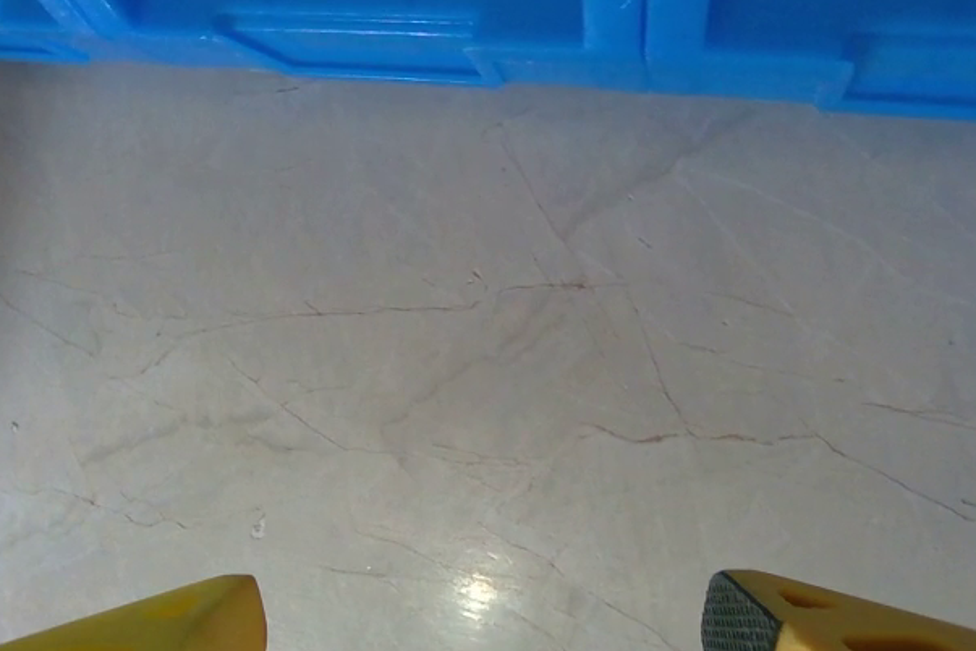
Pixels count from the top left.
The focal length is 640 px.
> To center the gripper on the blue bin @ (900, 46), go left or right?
right
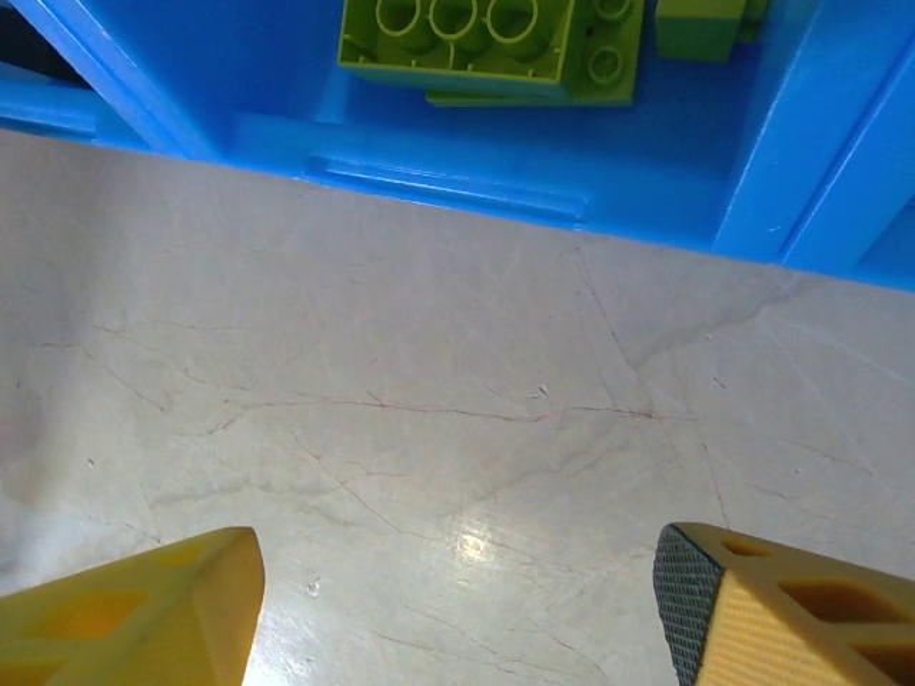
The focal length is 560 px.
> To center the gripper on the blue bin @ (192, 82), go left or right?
left
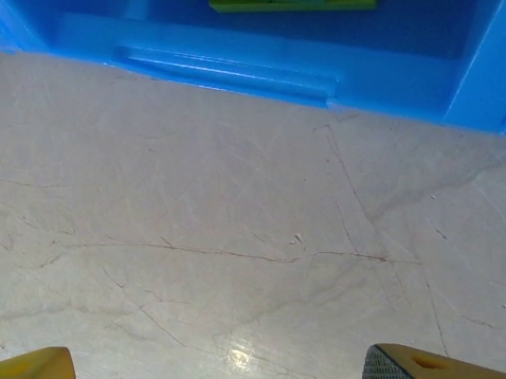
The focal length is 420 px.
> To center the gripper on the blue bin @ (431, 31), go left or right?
right
